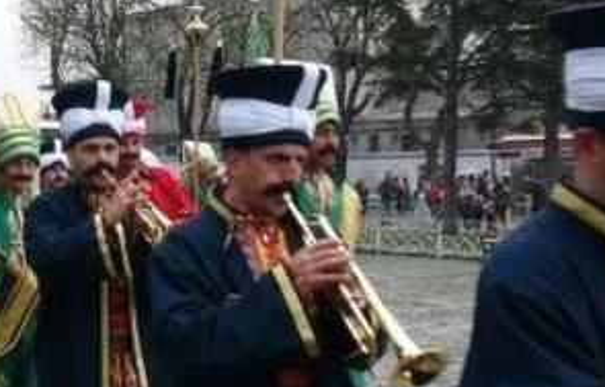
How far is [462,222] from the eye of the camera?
107ft

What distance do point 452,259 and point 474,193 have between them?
1166 centimetres

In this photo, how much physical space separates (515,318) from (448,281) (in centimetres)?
1848

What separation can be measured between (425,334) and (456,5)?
1974 cm

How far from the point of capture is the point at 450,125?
31.7 meters

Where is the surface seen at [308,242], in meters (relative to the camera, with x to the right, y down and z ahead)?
(0.02, 0.14, 3.41)

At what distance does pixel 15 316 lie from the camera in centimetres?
590

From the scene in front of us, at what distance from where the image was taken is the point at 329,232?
3.51 m

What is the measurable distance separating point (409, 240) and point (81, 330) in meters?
22.8

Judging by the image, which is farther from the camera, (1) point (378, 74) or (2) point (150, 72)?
(2) point (150, 72)

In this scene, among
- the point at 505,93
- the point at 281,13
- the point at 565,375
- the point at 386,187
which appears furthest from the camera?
the point at 386,187

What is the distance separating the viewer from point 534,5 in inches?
1220

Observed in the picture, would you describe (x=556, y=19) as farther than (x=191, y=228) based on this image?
No

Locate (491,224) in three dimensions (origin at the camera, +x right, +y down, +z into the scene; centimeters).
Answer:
(476, 80, 3073)

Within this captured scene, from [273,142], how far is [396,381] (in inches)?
39.0

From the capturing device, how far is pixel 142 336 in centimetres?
504

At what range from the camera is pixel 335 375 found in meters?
3.41

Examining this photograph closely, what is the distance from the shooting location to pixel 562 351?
2.25m

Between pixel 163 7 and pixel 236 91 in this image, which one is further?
pixel 163 7

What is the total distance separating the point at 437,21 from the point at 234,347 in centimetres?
3019

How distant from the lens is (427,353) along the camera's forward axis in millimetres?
2739

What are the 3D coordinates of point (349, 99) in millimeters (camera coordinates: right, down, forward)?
(1600, -3253, 41349)

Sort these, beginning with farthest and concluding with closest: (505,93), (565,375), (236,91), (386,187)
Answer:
(386,187), (505,93), (236,91), (565,375)
